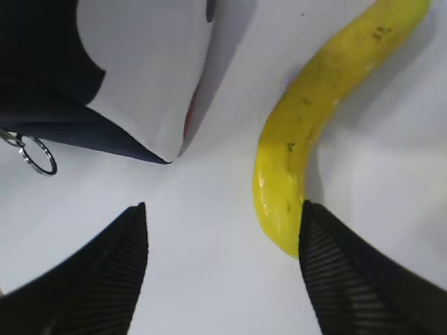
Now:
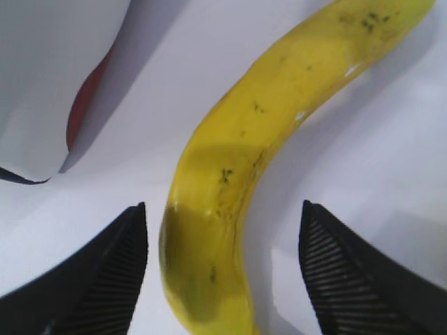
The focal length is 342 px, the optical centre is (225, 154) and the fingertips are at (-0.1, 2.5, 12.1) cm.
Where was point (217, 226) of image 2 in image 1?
[288, 177]
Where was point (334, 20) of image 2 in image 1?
[353, 37]
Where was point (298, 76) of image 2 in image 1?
[331, 77]
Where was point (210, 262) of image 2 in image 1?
[286, 200]
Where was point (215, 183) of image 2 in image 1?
[284, 152]
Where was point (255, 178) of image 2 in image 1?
[309, 146]
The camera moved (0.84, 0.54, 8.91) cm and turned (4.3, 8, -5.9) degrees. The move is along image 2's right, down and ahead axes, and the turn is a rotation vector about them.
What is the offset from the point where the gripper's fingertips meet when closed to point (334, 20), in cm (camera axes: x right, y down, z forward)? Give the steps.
Match in image 1: (353, 37)
Lens distortion: small
With the camera's turn undone = (353, 37) rotated by (-4.3, -8, 5.9) degrees = (308, 80)
Disparity in y = 80 - 20 = 60 px
Pixels from centre = 80 - 154 = -74 px
Depth = (focal length · move down - pixels from centre · move ahead) / disparity = (342 · 0.54 - (-74) · 8.91) / 60 = (184.68 - (-659.34)) / 60 = 844.02 / 60 = 14.1 cm
Right of the camera = (x - centre x) · depth / focal length = (334 - 225) · 14.1 / 342 = 4.5 cm
Down from the camera = (y - centre y) · depth / focal length = (20 - 154) · 14.1 / 342 = -5.5 cm
Offset = (right, down, depth) - fingertips = (4.5, -5.5, 14.1) - (-0.1, 2.5, 12.1) = (4.6, -8.0, 2.0) cm
Would closing now pinch that exact spot? no
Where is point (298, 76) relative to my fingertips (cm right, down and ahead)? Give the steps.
Match in image 1: (331, 77)
Lens distortion: small
With the camera's turn undone = (331, 77) rotated by (-4.3, -8, 5.9) degrees = (285, 114)
Disparity in y = 114 - 76 = 38 px
Pixels from centre = 114 - 154 = -40 px
Depth = (focal length · move down - pixels from centre · move ahead) / disparity = (342 · 0.54 - (-40) · 8.91) / 38 = (184.68 - (-356.4)) / 38 = 541.08 / 38 = 14.2 cm
Right of the camera = (x - centre x) · depth / focal length = (298 - 225) · 14.2 / 342 = 3.0 cm
Down from the camera = (y - centre y) · depth / focal length = (76 - 154) · 14.2 / 342 = -3.2 cm
Offset = (right, down, depth) - fingertips = (3.0, -3.2, 14.2) - (-0.1, 2.5, 12.1) = (3.1, -5.7, 2.1) cm
Would closing now pinch that exact spot? no
